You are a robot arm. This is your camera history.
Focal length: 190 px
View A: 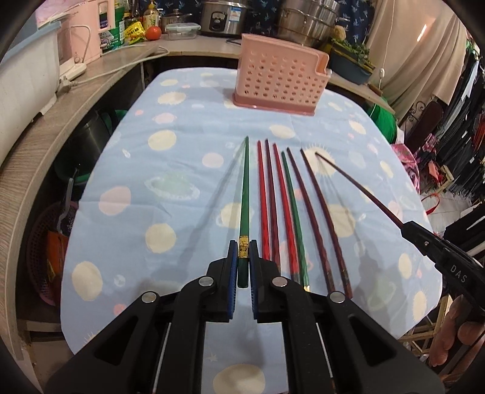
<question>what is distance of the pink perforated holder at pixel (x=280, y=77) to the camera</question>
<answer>It's roughly 29.4 centimeters from the lens.</answer>
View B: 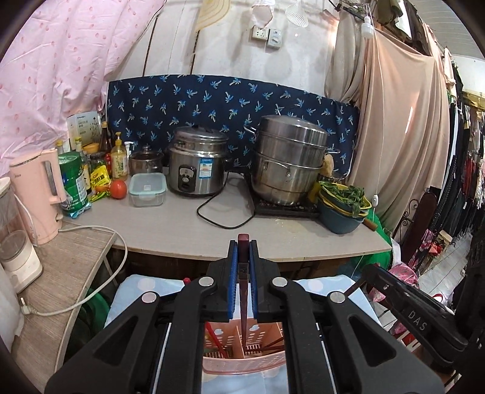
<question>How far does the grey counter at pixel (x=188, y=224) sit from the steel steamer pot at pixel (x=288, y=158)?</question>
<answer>Best guess: 40.1 centimeters.</answer>
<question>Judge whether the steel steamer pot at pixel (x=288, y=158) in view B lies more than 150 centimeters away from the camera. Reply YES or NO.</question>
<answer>NO</answer>
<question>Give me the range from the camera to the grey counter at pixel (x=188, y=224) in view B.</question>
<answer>I'd estimate 58.0 centimeters.</answer>
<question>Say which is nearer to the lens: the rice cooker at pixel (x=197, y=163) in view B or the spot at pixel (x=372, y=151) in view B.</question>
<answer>The rice cooker at pixel (x=197, y=163) in view B is the nearer one.</answer>
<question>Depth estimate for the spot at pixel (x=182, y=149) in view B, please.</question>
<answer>The camera is 65.4 centimeters from the spot at pixel (x=182, y=149) in view B.</answer>
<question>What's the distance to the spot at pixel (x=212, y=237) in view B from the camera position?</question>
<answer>It's 55.0 centimeters away.</answer>
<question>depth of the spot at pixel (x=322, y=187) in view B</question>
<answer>Its depth is about 68.8 centimeters.</answer>
